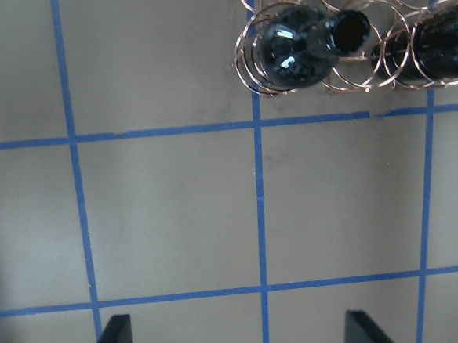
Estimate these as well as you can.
### How far forward must the end effector still travel before its fingertips draw level with the bottle at pixel (299, 45)? [mm]
Around 149mm.

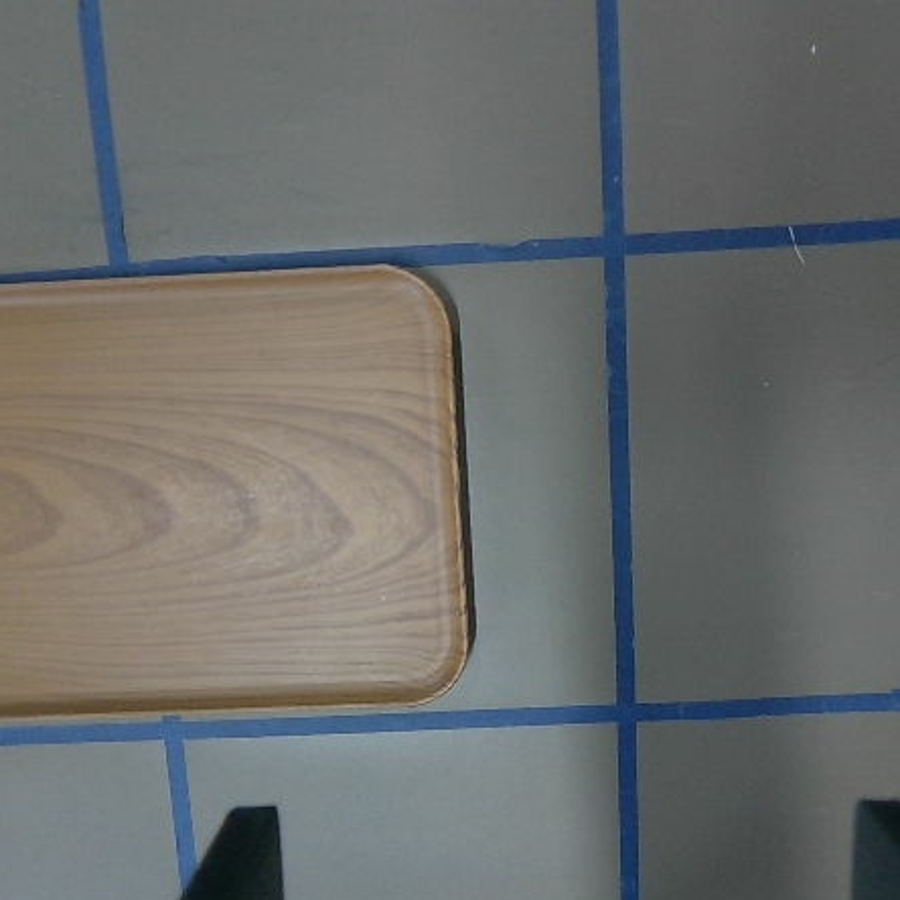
### How far forward must the end effector still travel before its fingertips draw level with the tray at pixel (155, 491)? [mm]
Around 325mm.

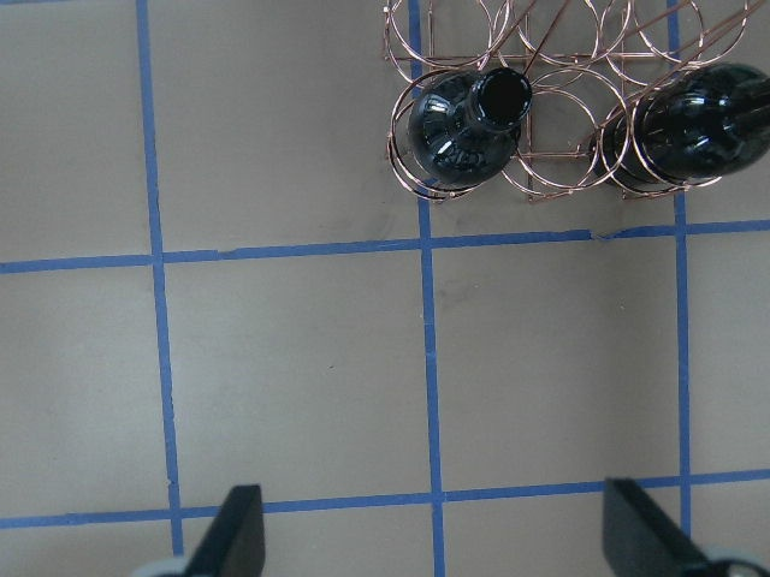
### How far forward must the end effector still travel before its fingertips draw level with the bottle at pixel (463, 153)? [mm]
Around 191mm.

